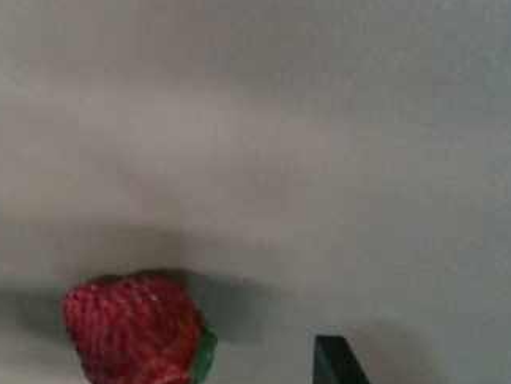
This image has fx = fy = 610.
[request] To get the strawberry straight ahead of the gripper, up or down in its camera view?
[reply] Needs to go up.
